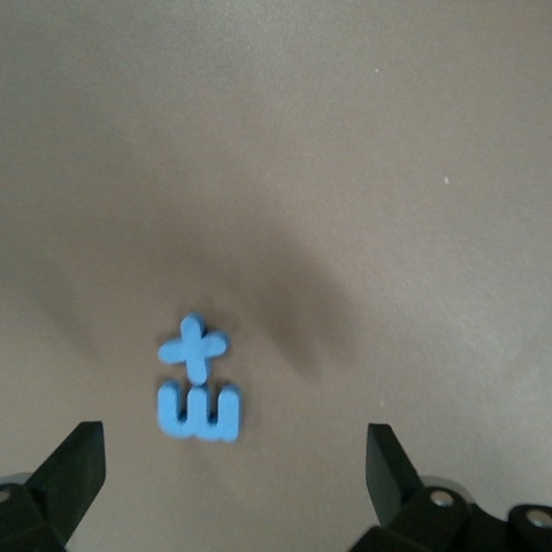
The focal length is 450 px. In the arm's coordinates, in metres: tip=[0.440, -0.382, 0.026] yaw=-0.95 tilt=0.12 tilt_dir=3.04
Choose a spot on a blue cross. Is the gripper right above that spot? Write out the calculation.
Blue cross: at (197, 345)
Spot straight below the gripper: (246, 408)
Gap right in the picture ≈ -0.019 m
Gap up in the picture ≈ 0.031 m
Picture right, in the arm's axes = (cos(yaw), sin(yaw)) = (cos(-0.95), sin(-0.95)) = (0.582, -0.813)
Picture up, in the arm's axes = (-sin(yaw), cos(yaw)) = (0.813, 0.582)
Move = gap right × picture right + gap up × picture up = -0.019 × (0.582, -0.813) + 0.031 × (0.813, 0.582) = (0.014, 0.033) m
Goal = tip + move = (0.440, -0.382) + (0.014, 0.033) = (0.454, -0.349) m
Length of the move = √(0.014² + 0.033²) = 0.036 m
Lined up (within 0.02 m)? 0.036 ≥ 0.02, so no
